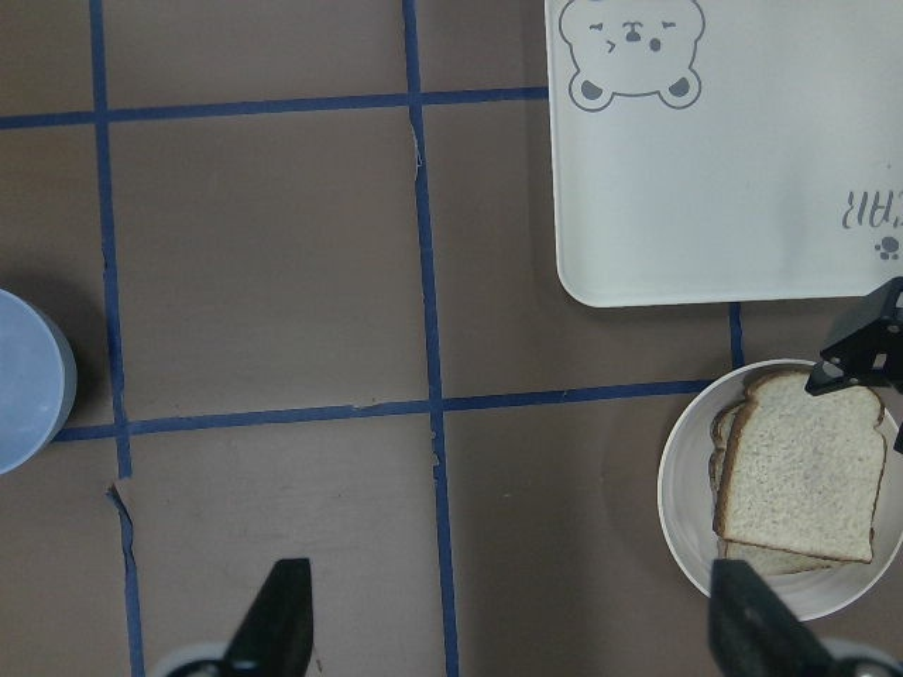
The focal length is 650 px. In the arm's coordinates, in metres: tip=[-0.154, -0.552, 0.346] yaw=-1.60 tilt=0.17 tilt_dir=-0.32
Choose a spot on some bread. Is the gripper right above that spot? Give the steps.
Bread: pixel (804, 457)
Going straight down, the gripper lands at: (454, 435)
Gap right in the image ≈ 0.260 m
Gap up in the image ≈ -0.018 m
Image right, in the arm's axes = (cos(yaw), sin(yaw)) = (cos(-1.60), sin(-1.60)) = (-0.029, -1.000)
Image up, in the arm's axes = (-sin(yaw), cos(yaw)) = (1.000, -0.029)
Move = gap right × image right + gap up × image up = 0.260 × (-0.029, -1.000) + (-0.018) × (1.000, -0.029) = (-0.026, -0.259) m
Target = tip + move = (-0.154, -0.552) + (-0.026, -0.259) = (-0.180, -0.811) m
Length of the move = √((-0.026)² + (-0.259)²) = 0.260 m
Lined up (within 0.02 m)? 0.260 ≥ 0.02, so no
